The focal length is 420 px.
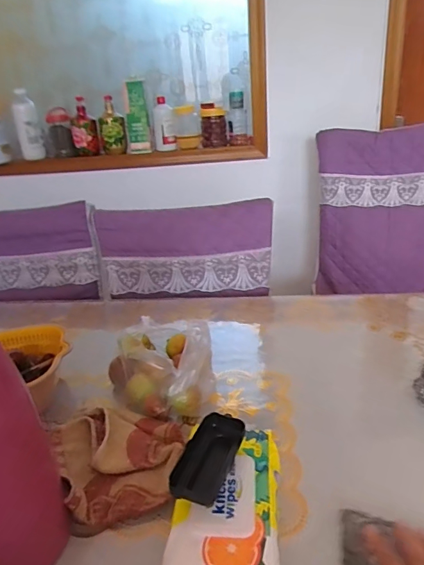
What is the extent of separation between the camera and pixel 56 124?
4.681 ft

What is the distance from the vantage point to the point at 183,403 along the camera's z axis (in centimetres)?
58.2

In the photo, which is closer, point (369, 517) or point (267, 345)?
point (369, 517)

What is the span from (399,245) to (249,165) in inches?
22.67

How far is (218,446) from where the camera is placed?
1.617 ft

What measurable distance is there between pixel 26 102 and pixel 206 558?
1.541 m

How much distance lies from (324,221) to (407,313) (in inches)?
24.92

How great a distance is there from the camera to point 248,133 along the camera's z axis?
1.418m

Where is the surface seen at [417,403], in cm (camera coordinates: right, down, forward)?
(29.0, 16.9, 59.6)

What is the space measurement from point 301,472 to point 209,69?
1265 millimetres

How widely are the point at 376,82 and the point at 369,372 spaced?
1.069 meters

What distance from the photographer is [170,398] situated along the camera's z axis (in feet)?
1.900

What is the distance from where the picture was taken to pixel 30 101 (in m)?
1.462

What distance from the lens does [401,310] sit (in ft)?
2.674

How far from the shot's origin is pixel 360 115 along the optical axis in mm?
1372

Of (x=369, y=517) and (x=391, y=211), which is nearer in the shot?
(x=369, y=517)

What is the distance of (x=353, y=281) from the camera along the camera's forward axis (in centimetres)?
141.2

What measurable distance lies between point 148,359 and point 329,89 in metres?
1.155

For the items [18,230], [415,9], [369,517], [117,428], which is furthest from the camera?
[415,9]

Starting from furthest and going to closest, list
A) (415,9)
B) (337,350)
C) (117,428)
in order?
(415,9), (337,350), (117,428)

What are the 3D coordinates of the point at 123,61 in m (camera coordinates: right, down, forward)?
(-0.313, -0.784, 1.441)

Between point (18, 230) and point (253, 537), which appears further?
point (18, 230)

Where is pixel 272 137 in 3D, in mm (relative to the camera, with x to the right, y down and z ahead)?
(208, -500, 1414)
